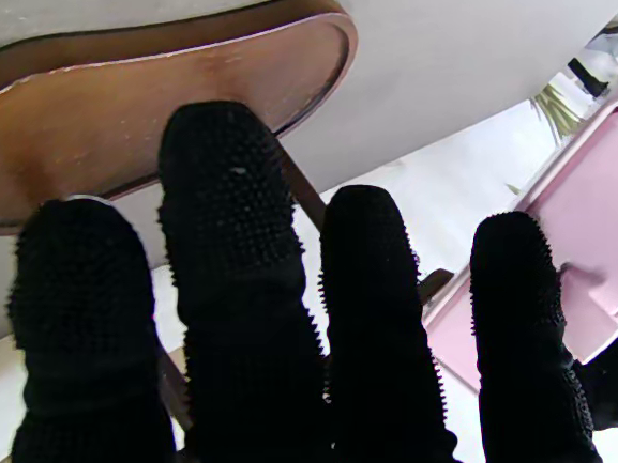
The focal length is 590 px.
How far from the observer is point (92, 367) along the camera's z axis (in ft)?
0.278

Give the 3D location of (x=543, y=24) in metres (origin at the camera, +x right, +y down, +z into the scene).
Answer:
(0.265, -0.234, 0.642)

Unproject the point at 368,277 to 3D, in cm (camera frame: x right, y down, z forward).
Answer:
(1.1, 0.8, 9.9)

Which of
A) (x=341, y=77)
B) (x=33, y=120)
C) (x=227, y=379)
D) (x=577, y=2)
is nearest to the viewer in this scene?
(x=227, y=379)

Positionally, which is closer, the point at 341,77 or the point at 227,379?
the point at 227,379

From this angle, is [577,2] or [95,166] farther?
[577,2]

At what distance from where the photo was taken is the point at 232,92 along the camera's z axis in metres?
0.335

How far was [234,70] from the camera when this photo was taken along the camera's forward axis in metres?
0.317

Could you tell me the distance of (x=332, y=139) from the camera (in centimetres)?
52.4

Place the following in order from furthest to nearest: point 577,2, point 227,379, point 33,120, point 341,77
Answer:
point 577,2 > point 341,77 > point 33,120 > point 227,379

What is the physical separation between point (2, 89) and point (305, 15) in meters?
0.149

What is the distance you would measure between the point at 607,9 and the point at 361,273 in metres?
0.844

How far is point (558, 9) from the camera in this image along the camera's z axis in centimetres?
62.1

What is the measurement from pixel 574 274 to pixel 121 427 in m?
0.125

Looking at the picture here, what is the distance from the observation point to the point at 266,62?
0.327m

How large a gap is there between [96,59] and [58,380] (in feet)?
0.644

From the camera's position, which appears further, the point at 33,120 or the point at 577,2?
the point at 577,2

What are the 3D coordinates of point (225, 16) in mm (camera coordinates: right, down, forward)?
(-39, -104, 294)

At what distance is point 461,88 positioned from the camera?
25.36 inches

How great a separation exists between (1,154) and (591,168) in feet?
0.773

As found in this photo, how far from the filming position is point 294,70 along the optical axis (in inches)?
13.89

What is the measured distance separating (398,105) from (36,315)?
20.05 inches

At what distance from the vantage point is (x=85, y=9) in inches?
9.43
